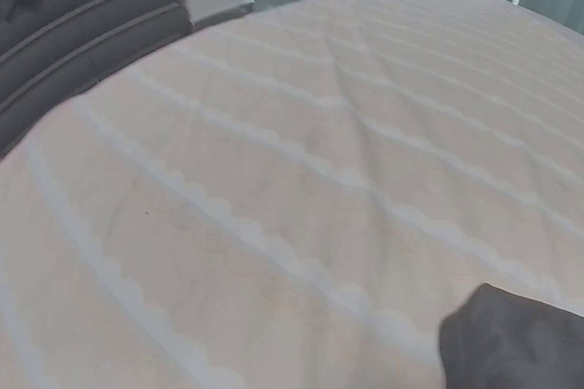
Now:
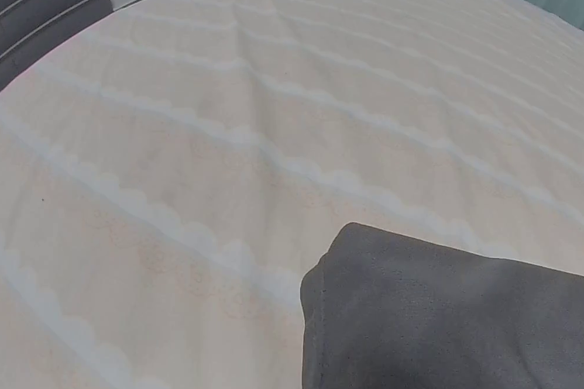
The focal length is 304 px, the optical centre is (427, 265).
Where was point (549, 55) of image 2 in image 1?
out of view
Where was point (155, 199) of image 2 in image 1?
[270, 230]
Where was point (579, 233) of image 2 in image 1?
out of view
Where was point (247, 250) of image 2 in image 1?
[363, 291]
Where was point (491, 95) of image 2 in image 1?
[570, 147]
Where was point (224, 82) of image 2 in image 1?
[327, 119]
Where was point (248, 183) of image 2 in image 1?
[361, 226]
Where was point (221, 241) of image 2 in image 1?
[338, 280]
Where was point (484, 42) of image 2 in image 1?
[559, 89]
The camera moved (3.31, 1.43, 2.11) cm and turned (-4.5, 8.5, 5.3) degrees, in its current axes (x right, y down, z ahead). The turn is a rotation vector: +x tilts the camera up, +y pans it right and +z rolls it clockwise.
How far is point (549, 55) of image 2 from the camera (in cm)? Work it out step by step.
In image 1: out of view, so can't triangulate
Depth: about 49.0 cm
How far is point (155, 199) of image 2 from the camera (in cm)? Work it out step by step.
In image 1: (270, 230)
Lens distortion: too large to triangulate
Depth: about 14.0 cm
